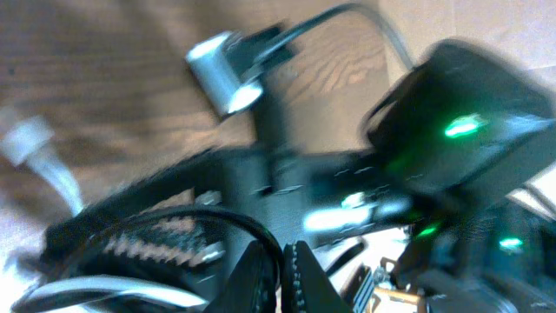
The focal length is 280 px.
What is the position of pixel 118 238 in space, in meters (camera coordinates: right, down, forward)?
(-0.065, 0.033, 0.113)

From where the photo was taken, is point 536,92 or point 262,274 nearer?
point 262,274

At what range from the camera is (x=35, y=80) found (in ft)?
0.621

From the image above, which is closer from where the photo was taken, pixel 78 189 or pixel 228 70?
pixel 228 70

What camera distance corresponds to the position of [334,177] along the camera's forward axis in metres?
0.154

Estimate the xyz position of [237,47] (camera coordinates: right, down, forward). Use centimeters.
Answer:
(-2.3, -5.8, 14.9)

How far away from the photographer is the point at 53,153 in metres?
0.197

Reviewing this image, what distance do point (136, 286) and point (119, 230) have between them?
0.075 ft

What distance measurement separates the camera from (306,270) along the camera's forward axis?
71mm

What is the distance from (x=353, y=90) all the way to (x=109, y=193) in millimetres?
513

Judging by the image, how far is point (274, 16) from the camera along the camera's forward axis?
397 millimetres

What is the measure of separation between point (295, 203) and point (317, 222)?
2.0 cm

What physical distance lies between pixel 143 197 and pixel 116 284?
34 millimetres

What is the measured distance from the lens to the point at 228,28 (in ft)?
1.077

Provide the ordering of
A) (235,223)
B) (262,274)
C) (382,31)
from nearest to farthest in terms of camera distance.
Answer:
1. (262,274)
2. (235,223)
3. (382,31)

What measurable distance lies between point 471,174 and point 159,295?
0.476 feet

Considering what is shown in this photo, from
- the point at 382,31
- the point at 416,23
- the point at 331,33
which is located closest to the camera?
the point at 331,33

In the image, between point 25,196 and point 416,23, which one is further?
point 416,23

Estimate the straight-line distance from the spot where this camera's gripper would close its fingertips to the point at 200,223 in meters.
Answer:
0.038

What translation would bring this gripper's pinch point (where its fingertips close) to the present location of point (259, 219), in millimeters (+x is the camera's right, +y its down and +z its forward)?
(-8, -8, 22)

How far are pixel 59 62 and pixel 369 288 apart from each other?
636mm

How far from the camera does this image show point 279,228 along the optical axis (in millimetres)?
122

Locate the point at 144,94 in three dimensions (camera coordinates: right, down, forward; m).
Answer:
(-0.120, -0.055, 0.249)

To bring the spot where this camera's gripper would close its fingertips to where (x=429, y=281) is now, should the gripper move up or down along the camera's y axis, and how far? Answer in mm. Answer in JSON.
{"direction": "down", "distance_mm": 34}

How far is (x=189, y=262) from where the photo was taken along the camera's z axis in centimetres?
11.4

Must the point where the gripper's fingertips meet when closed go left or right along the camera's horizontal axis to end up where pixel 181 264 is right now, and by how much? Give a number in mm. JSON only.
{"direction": "left", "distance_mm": 39}

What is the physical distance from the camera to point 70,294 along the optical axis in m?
0.107
